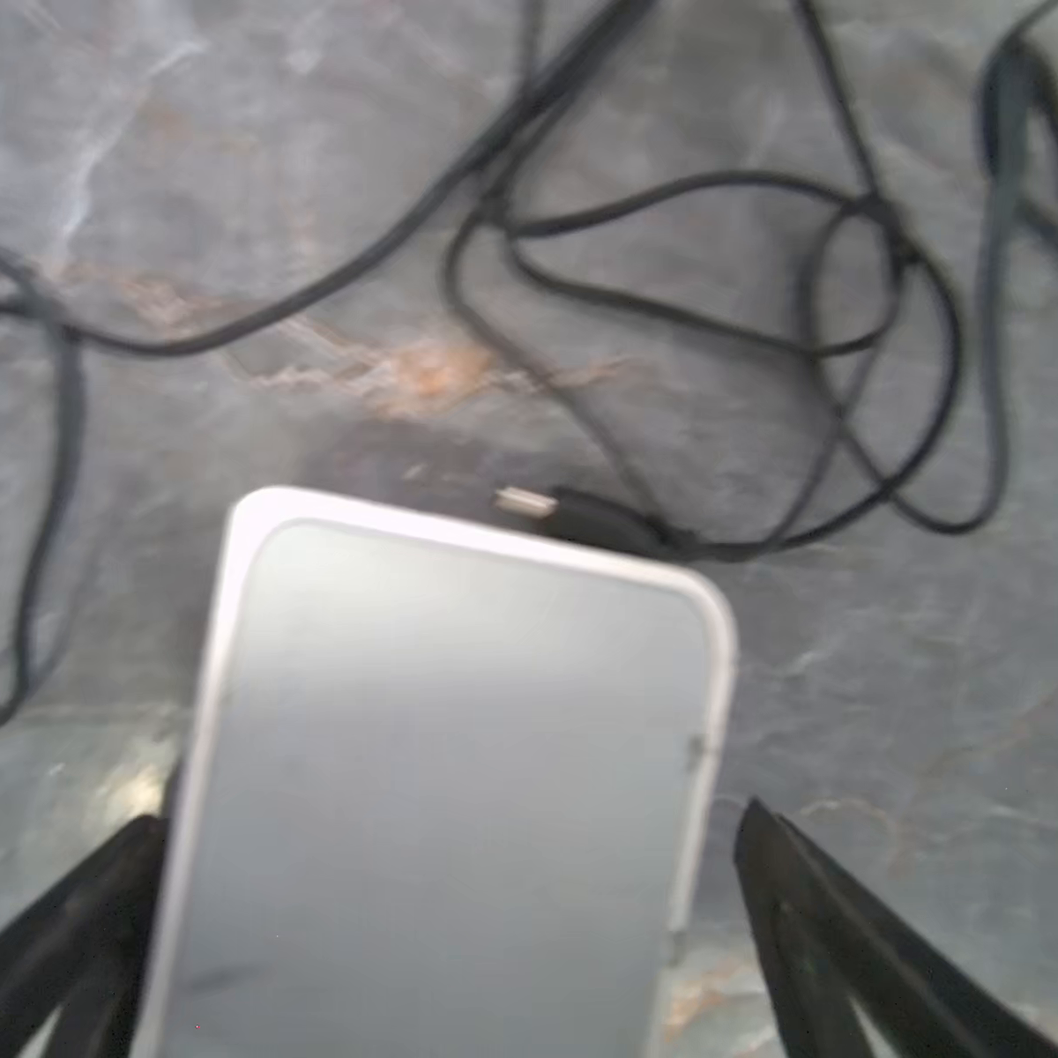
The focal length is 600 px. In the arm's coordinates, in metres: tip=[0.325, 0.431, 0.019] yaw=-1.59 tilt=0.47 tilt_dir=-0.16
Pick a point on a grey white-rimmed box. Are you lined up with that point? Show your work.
Grey white-rimmed box: at (453, 759)
Spot straight below the gripper: (449, 847)
Offset right in the picture ≈ 0.000 m
Offset up in the picture ≈ 0.019 m
Picture right, in the arm's axes = (cos(yaw), sin(yaw)) = (cos(-1.59), sin(-1.59)) = (-0.019, -1.000)
Picture up, in the arm's axes = (-sin(yaw), cos(yaw)) = (1.000, -0.019)
Move = offset right × picture right + offset up × picture up = 0.000 × (-0.019, -1.000) + 0.019 × (1.000, -0.019) = (0.019, 0.000) m
New position = tip + move = (0.325, 0.431) + (0.019, 0.000) = (0.344, 0.431) m
Length of the move = √(0.019² + 0.000²) = 0.019 m
Lined up (within 0.02 m)? 0.019 < 0.02, so yes
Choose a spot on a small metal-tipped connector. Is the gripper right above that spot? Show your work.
Small metal-tipped connector: at (525, 502)
Spot straight below the gripper: (449, 847)
Offset right in the picture ≈ 0.014 m
Offset up in the picture ≈ 0.051 m
Picture right, in the arm's axes = (cos(yaw), sin(yaw)) = (cos(-1.59), sin(-1.59)) = (-0.019, -1.000)
Picture up, in the arm's axes = (-sin(yaw), cos(yaw)) = (1.000, -0.019)
Move = offset right × picture right + offset up × picture up = 0.014 × (-0.019, -1.000) + 0.051 × (1.000, -0.019) = (0.051, -0.015) m
New position = tip + move = (0.325, 0.431) + (0.051, -0.015) = (0.376, 0.416) m
Length of the move = √(0.051² + (-0.015)²) = 0.053 m
Lined up (within 0.02 m)? 0.053 ≥ 0.02, so no
